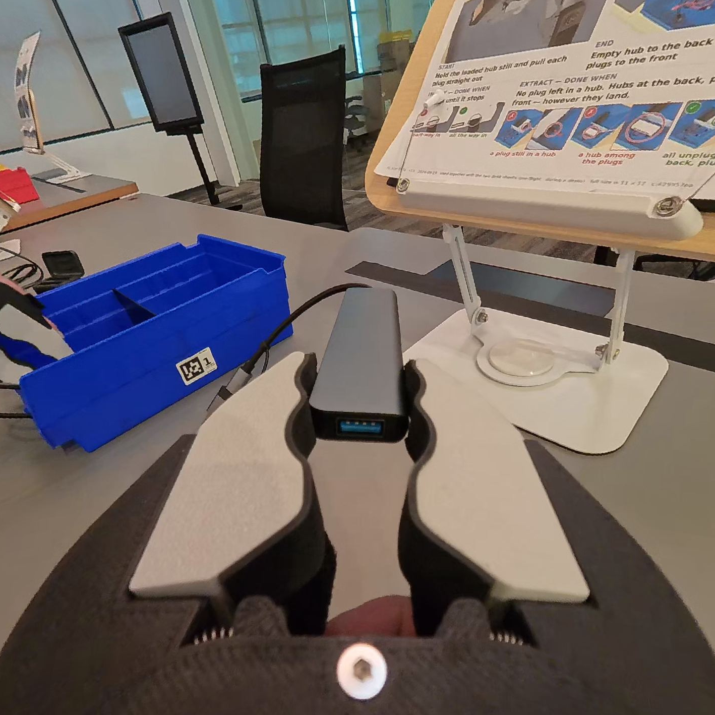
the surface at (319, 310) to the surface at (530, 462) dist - 20.4 in.
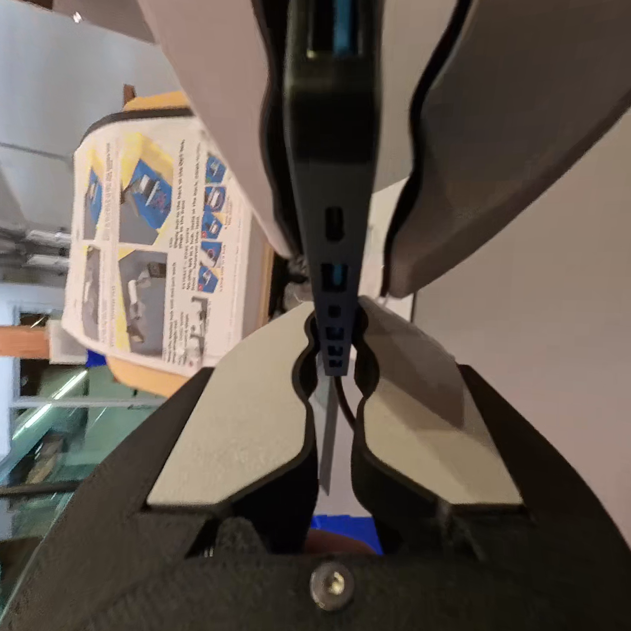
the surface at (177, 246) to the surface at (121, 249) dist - 3.5 in.
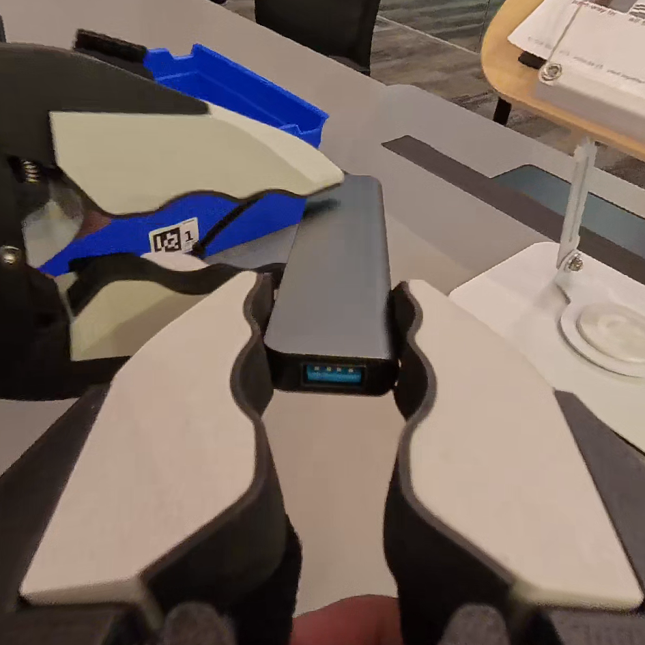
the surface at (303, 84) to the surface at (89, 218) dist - 27.0 in.
